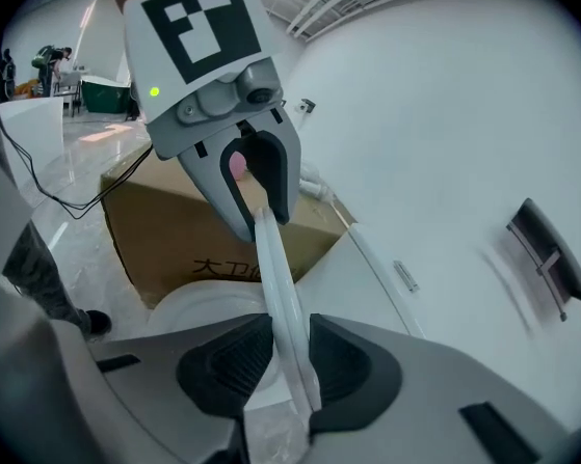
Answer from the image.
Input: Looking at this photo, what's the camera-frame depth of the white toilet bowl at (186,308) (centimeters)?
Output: approximately 32.4 centimeters
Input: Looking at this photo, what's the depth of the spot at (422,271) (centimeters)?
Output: approximately 41.1 centimeters
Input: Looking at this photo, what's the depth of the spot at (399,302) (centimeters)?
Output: approximately 25.2 centimeters
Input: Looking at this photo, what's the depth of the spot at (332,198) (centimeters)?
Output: approximately 69.3 centimeters
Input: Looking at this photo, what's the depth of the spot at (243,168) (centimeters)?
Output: approximately 43.6 centimeters
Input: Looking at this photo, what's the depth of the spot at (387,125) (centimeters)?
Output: approximately 60.8 centimeters
